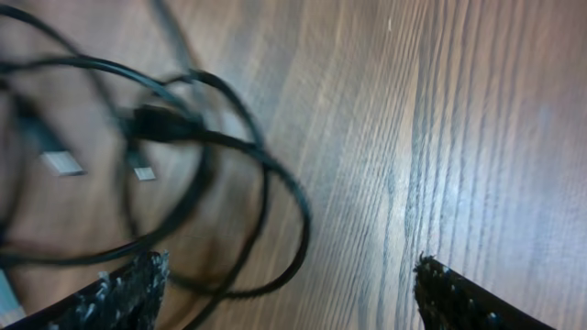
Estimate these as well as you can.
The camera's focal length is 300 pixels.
is the spot at (441, 108) closer than 28 cm to the camera
Options: Yes | No
Yes
is the spot at (91, 125) closer than 9.9 cm to the camera
Options: Yes | No
No
is the spot at (550, 131) closer than 8.9 cm to the camera
Options: No | Yes
No
